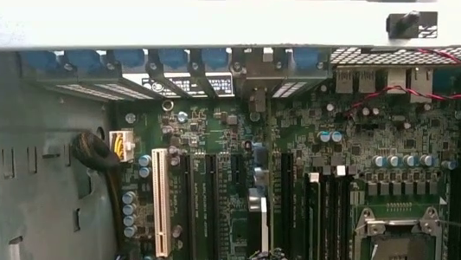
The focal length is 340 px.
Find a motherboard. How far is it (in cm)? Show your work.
Position in the image: (336, 185)
Edge pixels: (122, 187), (455, 199)
Apparent size = √((455 - 122)² + (199 - 187)²) = 333 px
Real size ≈ 27.9 cm
Distance from the camera = focal length · real size / apparent size = 340 · 27.9 / 333 = 28.5 cm
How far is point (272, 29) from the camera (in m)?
0.12
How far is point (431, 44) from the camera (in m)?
0.13
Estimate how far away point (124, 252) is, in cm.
26.4
